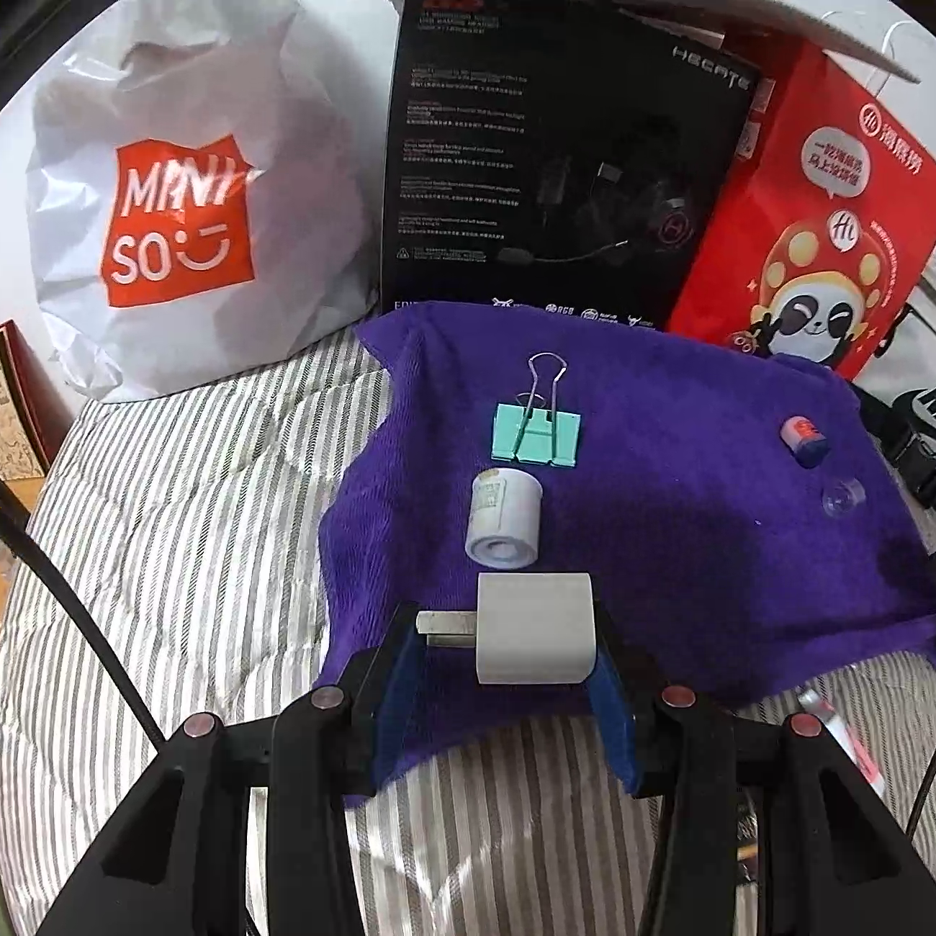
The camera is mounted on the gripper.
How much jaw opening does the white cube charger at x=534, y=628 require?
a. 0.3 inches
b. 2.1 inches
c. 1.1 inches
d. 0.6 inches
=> c.
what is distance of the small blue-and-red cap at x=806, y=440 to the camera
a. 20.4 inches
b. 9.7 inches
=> b.
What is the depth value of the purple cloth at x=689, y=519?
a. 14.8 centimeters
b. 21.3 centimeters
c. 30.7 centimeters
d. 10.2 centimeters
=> b.
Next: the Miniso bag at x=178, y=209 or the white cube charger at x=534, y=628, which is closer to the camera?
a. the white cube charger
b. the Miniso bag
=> a.
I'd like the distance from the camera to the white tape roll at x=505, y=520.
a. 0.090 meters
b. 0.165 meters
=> b.
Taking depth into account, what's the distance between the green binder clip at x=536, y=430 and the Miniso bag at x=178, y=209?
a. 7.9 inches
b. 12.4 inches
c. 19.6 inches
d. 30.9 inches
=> a.
